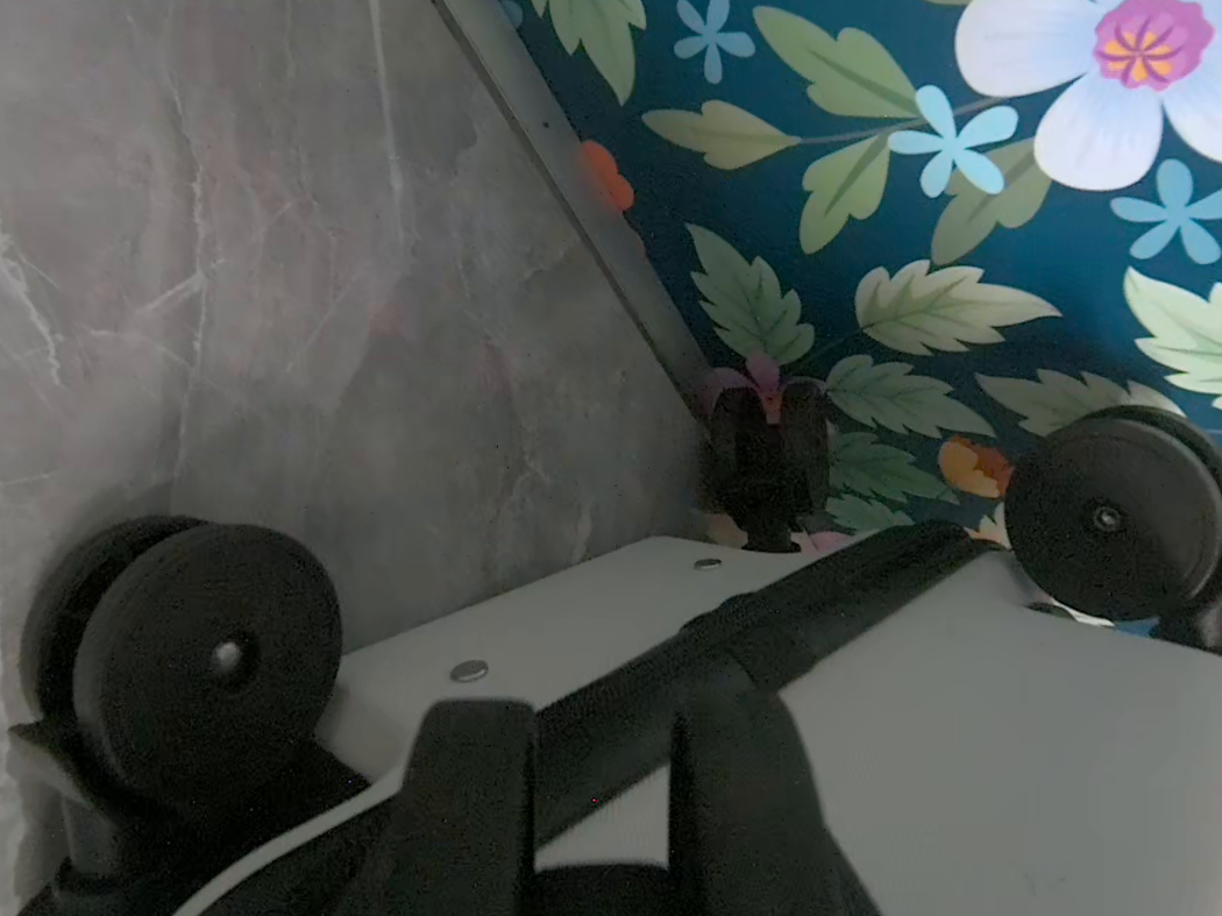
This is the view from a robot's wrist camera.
Q: To grasp the black wheel at (210, 639), what opening width is needed?
Options: 6 cm | 2 cm | 9 cm | 4 cm
A: 6 cm
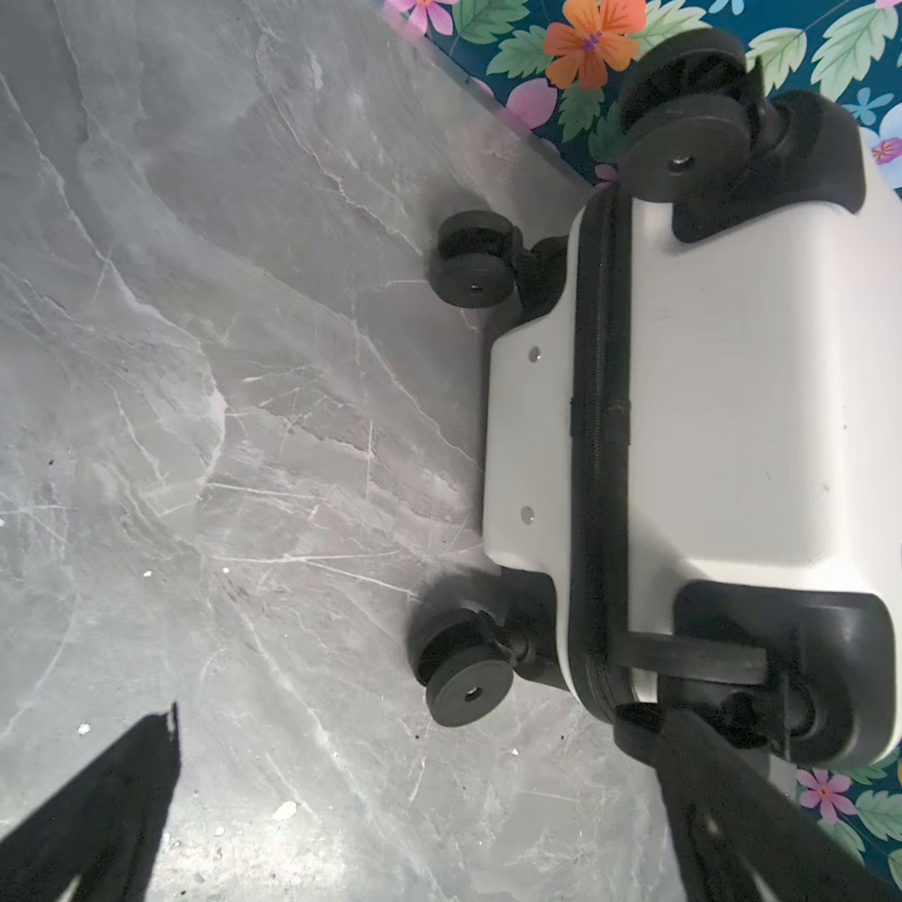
Q: To grasp the caster at (479, 242), what opening width is needed? No need to be exact.
A: 6 cm.
